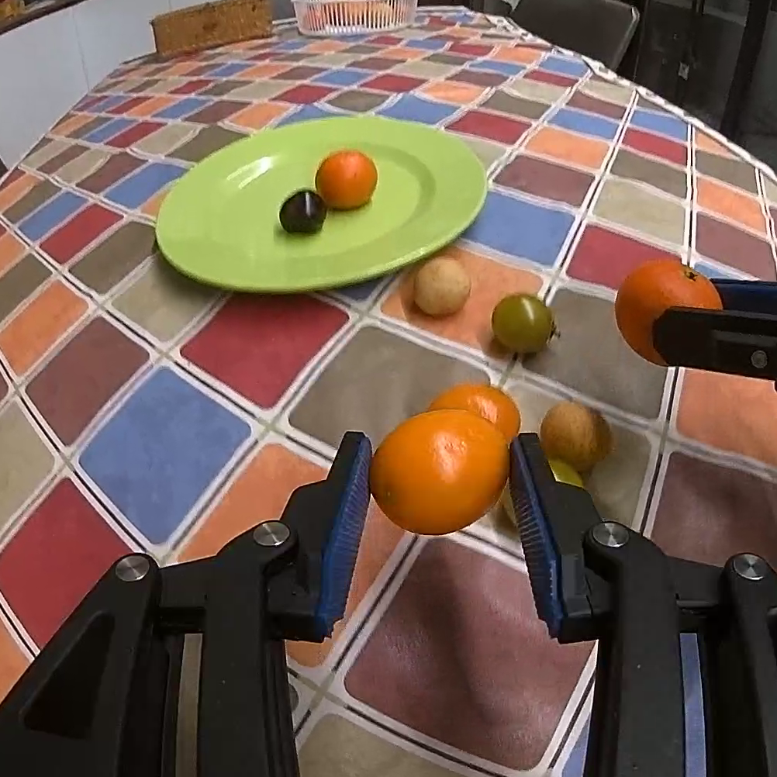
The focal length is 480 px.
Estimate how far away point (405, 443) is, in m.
0.11
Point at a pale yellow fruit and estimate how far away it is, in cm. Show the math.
Location: (443, 282)
Endpoints: (442, 257), (442, 316)
Span in pixels = 316 - 257 = 59 px
True span: about 2.8 cm
Distance from the camera = focal length * true span / span in pixels = 480 * 2.8 / 59 = 22.8 cm
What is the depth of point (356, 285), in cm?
24.9
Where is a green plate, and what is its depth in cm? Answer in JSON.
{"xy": [219, 229], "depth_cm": 27.5}
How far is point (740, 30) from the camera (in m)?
1.10
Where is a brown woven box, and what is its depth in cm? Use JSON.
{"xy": [244, 16], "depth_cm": 75.1}
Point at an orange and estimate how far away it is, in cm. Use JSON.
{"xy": [438, 471], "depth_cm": 10.5}
